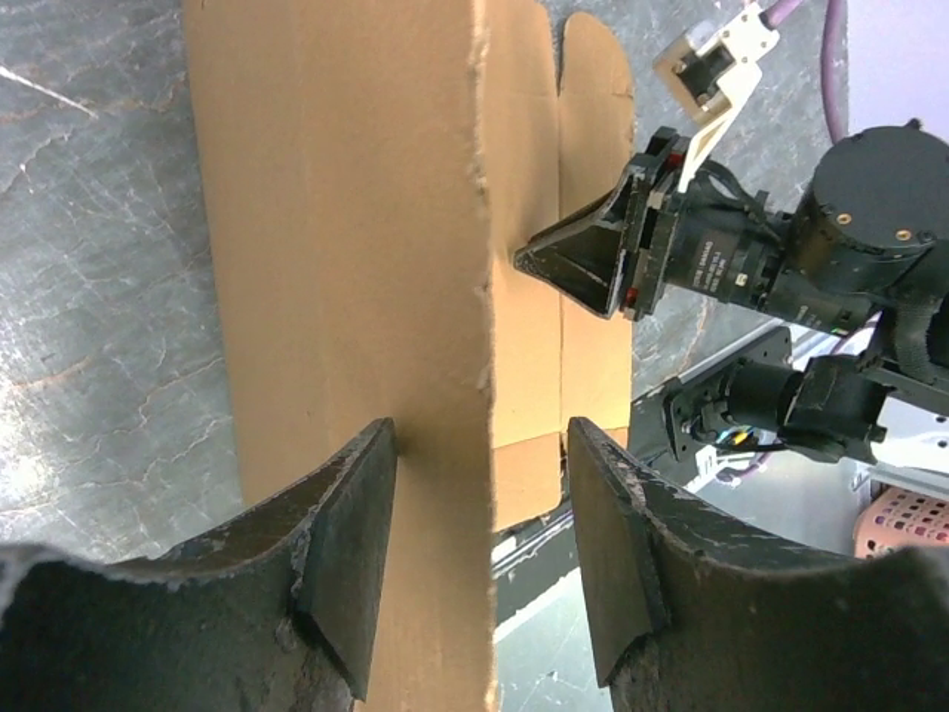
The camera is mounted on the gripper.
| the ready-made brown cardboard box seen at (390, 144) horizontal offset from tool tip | 2 cm left |
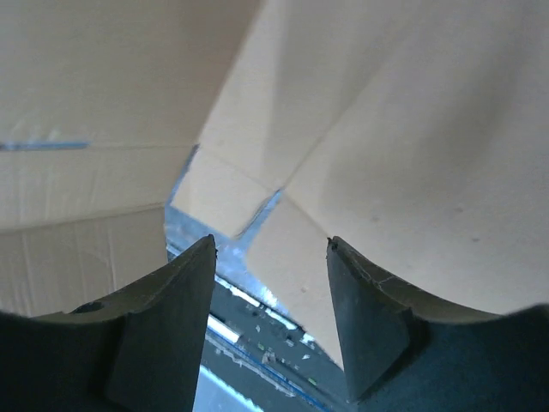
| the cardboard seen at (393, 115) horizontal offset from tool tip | 6 cm right |
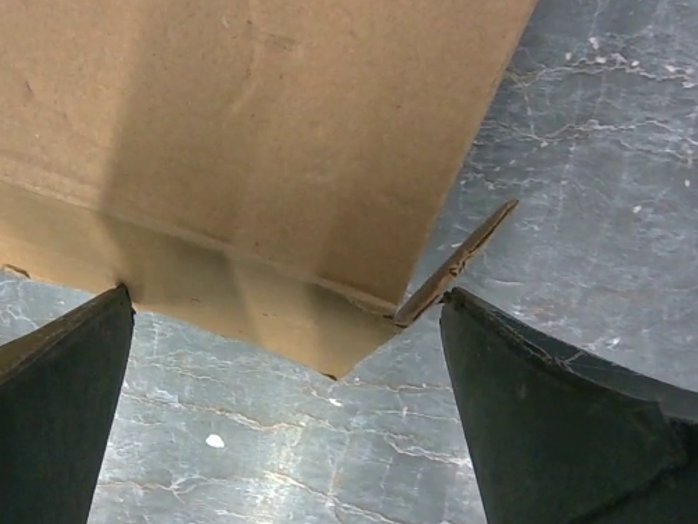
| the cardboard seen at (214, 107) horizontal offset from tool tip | 1 cm left |
